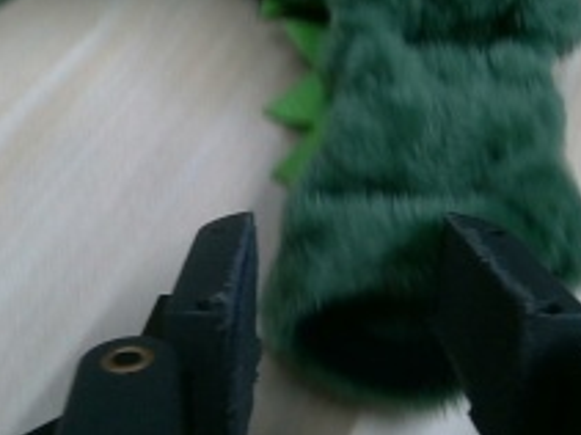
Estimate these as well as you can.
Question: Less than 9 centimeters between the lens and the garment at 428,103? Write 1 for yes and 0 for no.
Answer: 0

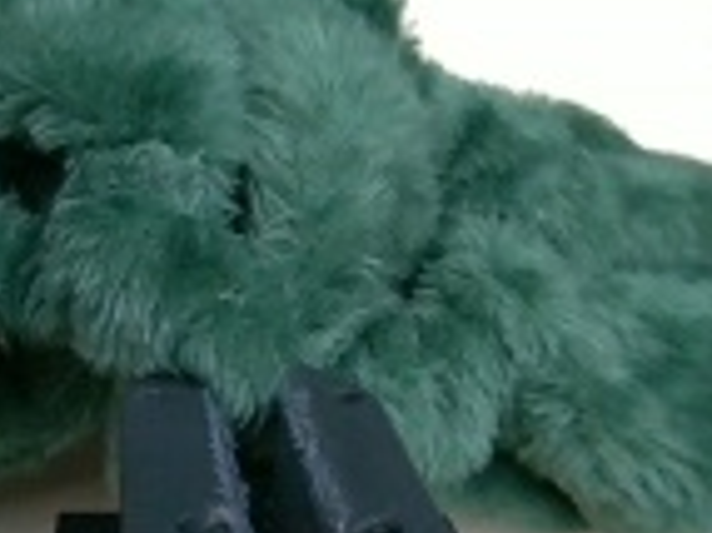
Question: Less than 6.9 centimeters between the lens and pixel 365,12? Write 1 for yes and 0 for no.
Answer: 0

